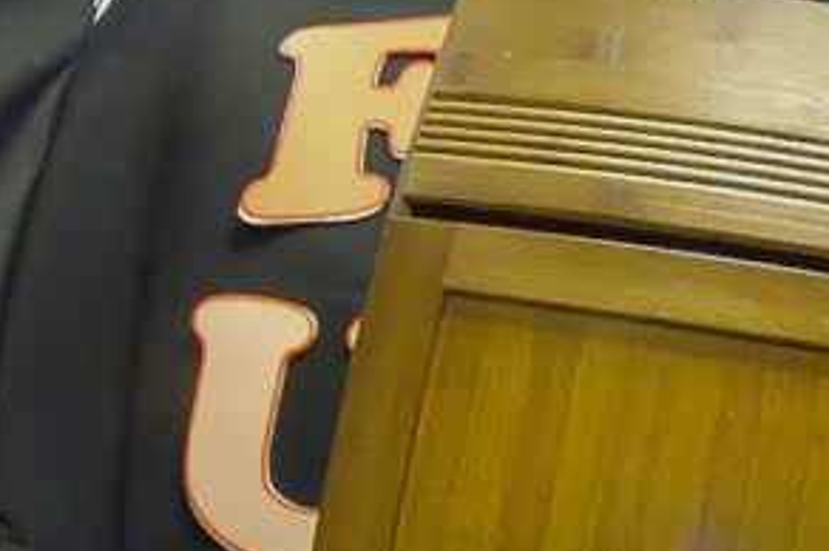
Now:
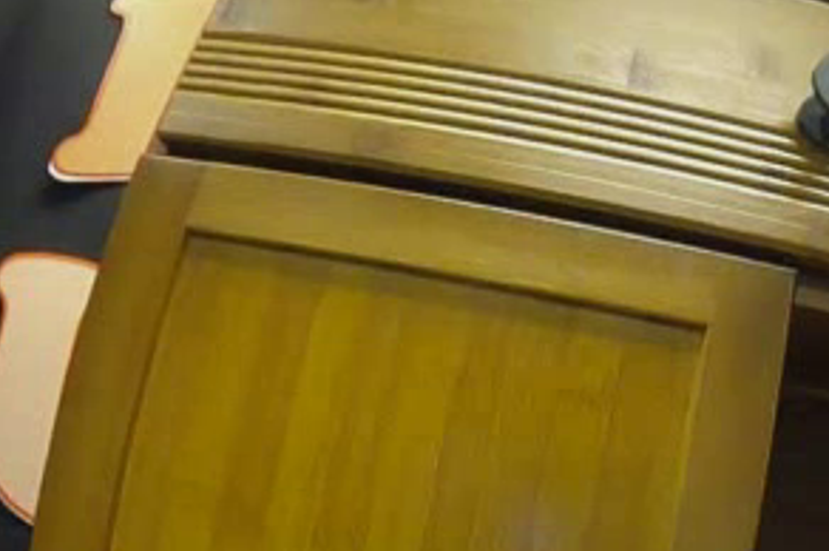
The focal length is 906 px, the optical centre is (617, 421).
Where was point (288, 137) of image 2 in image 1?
[532, 197]
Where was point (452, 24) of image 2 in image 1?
[674, 79]
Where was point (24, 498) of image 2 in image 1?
[258, 539]
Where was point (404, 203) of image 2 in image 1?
[650, 258]
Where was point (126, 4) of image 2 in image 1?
[295, 46]
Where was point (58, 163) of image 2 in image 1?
[247, 207]
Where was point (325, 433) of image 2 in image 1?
[593, 479]
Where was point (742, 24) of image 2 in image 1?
out of view
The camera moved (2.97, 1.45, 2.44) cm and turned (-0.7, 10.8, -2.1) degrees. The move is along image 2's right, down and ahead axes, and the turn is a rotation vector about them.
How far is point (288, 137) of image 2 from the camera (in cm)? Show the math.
In image 1: (532, 197)
Lens distortion: too large to triangulate
Estimated depth ≈ 31.3 cm
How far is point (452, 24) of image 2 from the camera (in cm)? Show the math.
In image 1: (674, 79)
Lens distortion: too large to triangulate
Estimated depth ≈ 32.7 cm
